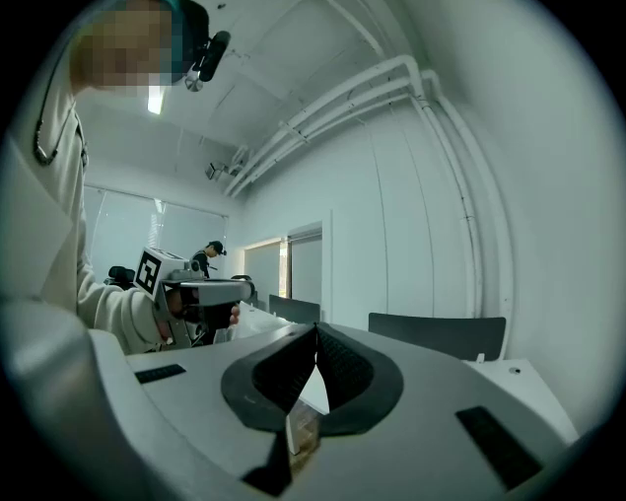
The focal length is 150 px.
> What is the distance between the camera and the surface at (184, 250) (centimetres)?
214.9
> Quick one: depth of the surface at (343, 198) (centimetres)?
131.7
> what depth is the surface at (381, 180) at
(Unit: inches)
43.1
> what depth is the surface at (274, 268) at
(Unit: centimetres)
209.9
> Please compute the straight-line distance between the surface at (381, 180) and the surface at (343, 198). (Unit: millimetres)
367
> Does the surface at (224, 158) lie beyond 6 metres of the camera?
Nope.
